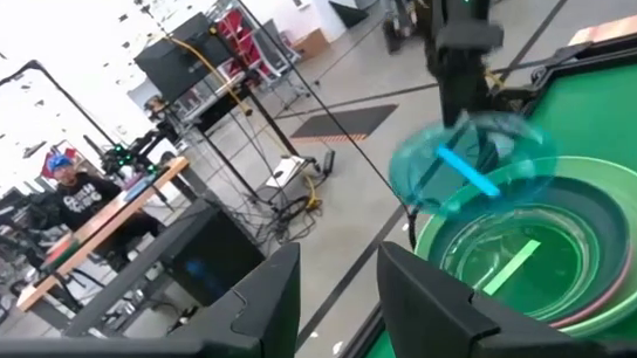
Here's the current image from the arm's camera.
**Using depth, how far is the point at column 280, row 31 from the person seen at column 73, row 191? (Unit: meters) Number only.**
4.24

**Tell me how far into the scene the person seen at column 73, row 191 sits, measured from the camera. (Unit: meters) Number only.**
2.60

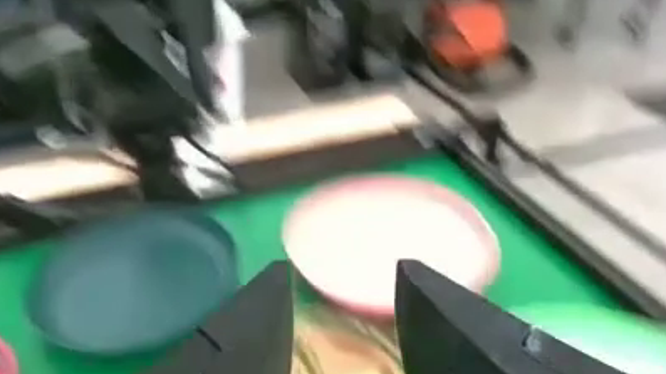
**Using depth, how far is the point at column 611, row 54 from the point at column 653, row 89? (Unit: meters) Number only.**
0.53

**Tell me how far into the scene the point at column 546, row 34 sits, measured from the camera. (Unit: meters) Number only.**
3.70

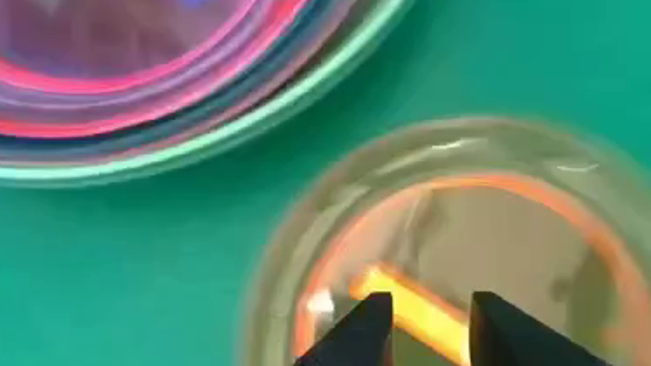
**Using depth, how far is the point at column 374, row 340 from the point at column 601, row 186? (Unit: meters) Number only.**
0.14

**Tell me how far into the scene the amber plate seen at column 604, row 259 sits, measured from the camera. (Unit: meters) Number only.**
0.18

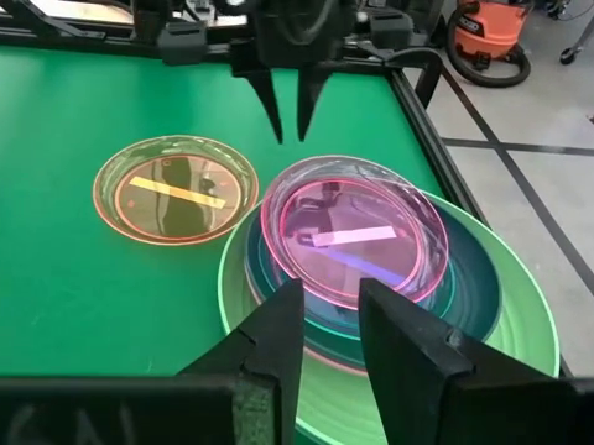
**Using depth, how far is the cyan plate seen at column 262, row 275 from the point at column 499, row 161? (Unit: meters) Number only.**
2.09

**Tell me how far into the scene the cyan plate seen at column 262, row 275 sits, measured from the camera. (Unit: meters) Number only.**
0.29

